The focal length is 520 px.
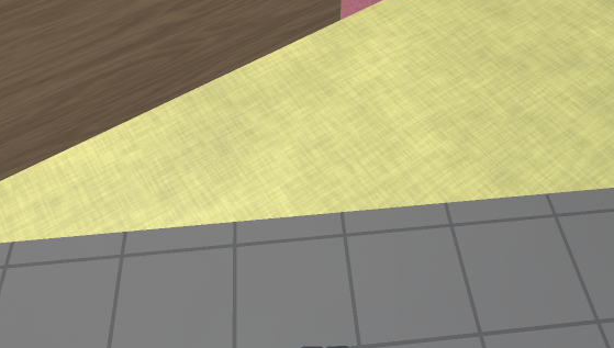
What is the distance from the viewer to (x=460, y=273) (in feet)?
0.705

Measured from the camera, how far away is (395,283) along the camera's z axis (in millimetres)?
214

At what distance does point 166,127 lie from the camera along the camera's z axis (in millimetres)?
263

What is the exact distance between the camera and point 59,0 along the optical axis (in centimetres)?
48.2

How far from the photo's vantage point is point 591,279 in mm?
211

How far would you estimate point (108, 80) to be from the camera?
0.577 metres

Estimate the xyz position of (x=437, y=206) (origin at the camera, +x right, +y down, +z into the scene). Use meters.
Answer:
(0.059, 0.015, 0.232)

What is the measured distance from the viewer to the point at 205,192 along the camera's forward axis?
0.792 feet

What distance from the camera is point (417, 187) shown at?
0.239 metres

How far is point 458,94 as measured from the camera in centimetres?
26.9

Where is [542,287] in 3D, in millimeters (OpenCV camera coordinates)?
(97, 46, 210)
